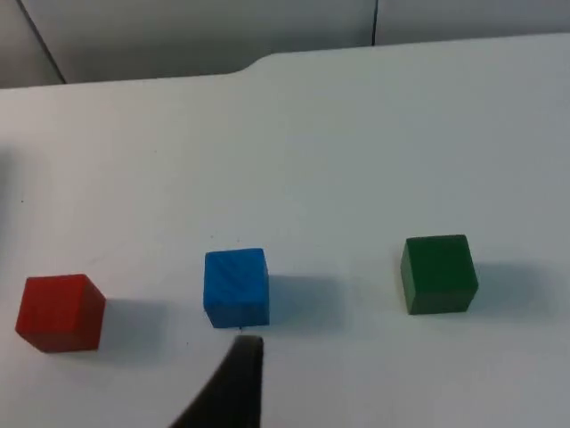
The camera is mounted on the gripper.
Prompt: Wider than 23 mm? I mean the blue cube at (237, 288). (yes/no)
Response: Yes

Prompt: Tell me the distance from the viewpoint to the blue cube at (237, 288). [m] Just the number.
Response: 0.433

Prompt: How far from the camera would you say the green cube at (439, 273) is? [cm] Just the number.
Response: 42.8

